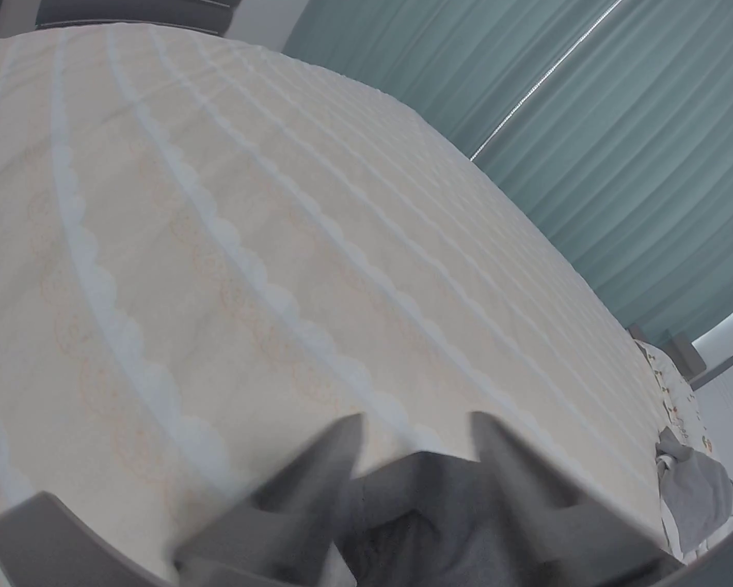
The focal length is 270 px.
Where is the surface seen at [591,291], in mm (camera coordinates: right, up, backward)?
(880, -1, -830)

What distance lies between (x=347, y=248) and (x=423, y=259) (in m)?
0.085

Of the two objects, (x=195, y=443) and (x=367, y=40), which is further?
(x=367, y=40)

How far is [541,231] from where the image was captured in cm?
118.3

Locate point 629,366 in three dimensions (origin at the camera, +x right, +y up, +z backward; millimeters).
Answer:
(739, -225, -528)

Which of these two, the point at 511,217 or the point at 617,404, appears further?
the point at 511,217

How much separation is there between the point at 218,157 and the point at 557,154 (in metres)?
1.418

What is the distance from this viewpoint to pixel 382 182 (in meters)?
0.321

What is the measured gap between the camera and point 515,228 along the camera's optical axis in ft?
1.997

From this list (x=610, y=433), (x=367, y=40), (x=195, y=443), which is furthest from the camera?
(x=367, y=40)

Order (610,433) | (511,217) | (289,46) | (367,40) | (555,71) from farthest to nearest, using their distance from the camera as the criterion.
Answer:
(289,46)
(367,40)
(555,71)
(511,217)
(610,433)

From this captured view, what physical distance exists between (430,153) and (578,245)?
41.73 inches

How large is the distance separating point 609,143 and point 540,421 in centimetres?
141.1

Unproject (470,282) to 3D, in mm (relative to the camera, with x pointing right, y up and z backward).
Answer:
(114, 12, -280)

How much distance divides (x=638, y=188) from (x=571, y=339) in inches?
47.09

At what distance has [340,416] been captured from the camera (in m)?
0.127

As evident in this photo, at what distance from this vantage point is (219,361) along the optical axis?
0.115 m

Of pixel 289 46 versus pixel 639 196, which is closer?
pixel 639 196

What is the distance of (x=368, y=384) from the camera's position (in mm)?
146

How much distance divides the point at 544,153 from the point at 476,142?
1.163ft

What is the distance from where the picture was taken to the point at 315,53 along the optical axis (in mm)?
1445

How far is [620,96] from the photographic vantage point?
0.691 metres

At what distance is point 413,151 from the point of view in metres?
0.509
